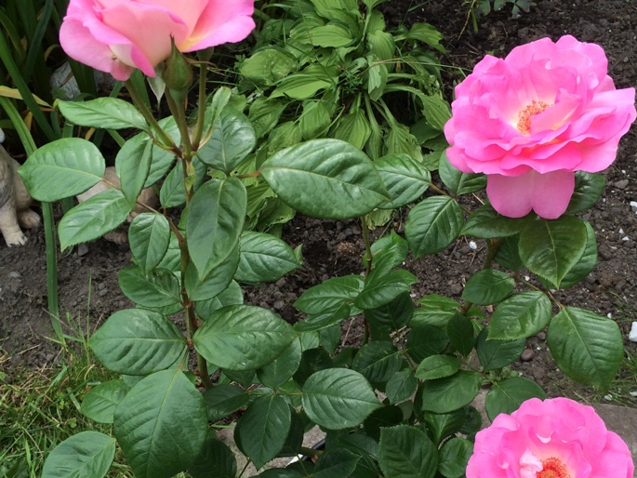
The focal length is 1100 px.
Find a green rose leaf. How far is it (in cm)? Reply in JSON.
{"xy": [325, 179], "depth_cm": 64.8}
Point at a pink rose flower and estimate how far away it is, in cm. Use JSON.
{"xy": [152, 9], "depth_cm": 58.8}
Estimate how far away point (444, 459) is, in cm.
74.4
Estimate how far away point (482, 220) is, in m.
0.679
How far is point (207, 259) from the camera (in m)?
0.630
